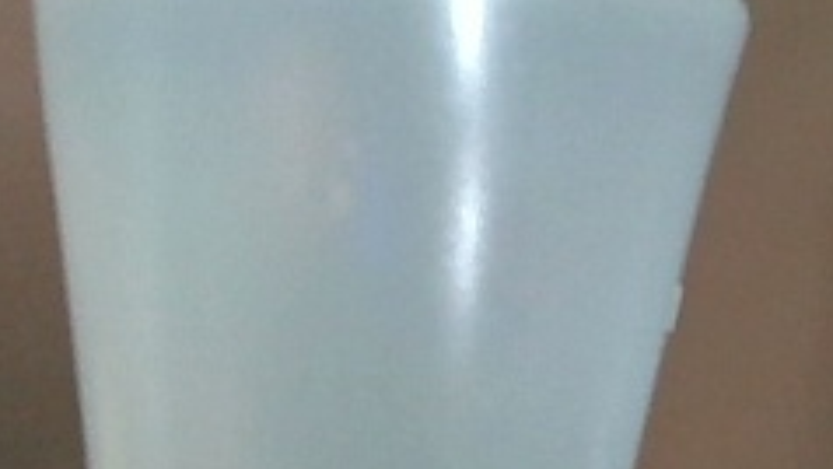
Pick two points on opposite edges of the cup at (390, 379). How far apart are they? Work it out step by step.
Physical size ≈ 5.2 cm
Endpoints: (82, 379), (652, 379)
Apparent size = 652 - 82 = 570 px
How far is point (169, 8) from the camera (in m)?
0.114
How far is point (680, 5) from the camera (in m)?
0.118
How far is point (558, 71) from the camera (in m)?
0.111
